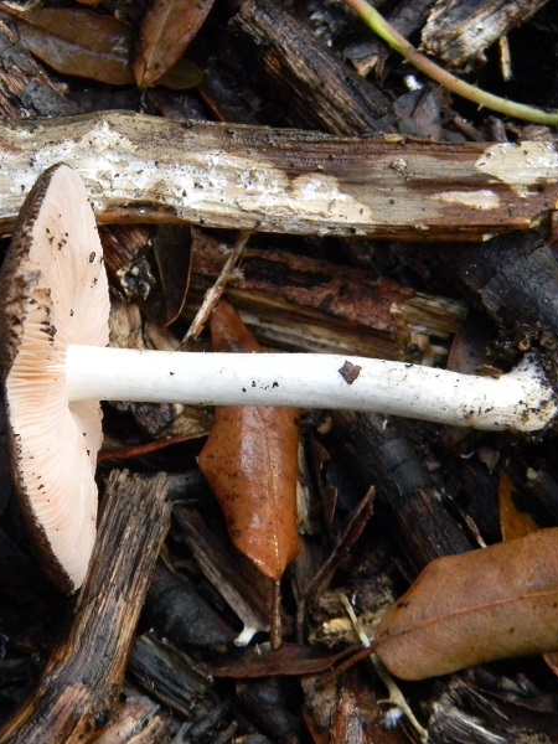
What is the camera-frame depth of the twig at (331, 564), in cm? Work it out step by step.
Edges: (373, 487), (297, 629)
True span across the line of sight ≈ 3.2 cm
Apparent span = √((373 − 297)² + (629 − 487)²) = 161 px
Focal length ≈ 2370 px
Depth = focal length × true span / apparent span = 2370 × 3.2 / 161 = 47.1 cm
